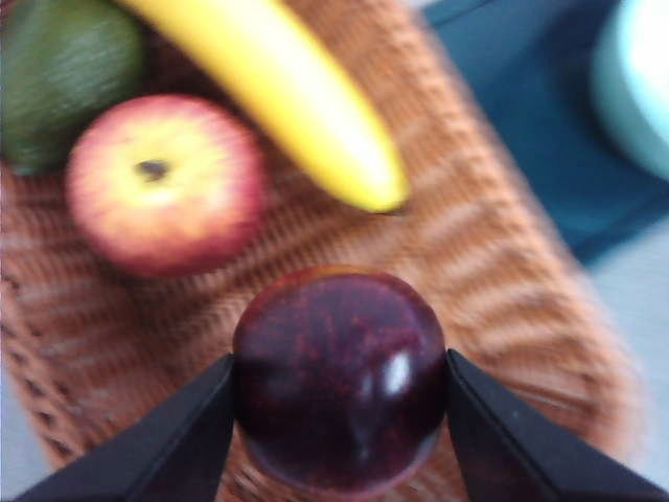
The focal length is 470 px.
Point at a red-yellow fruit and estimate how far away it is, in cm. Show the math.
Position in the image: (161, 183)
Opposite edges: (68, 202), (261, 165)
Span in the image = sqrt((261 - 68)^2 + (202 - 165)^2) = 197 px
Physical span ≈ 6.9 cm
Depth = focal length * physical span / span in the image = 470 * 6.9 / 197 = 16.5 cm
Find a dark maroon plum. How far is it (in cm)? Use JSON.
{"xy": [340, 378], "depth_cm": 10.0}
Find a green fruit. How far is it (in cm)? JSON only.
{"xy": [63, 77], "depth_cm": 17.9}
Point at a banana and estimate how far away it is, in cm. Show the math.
Position in the image: (282, 93)
Opposite edges: (248, 114), (317, 38)
Span in the image = sqrt((317 - 248)^2 + (114 - 38)^2) = 103 px
Physical span ≈ 4.6 cm
Depth = focal length * physical span / span in the image = 470 * 4.6 / 103 = 21.0 cm
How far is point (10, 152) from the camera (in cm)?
18.9
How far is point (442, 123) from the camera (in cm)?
19.3
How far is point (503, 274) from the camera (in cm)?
19.7
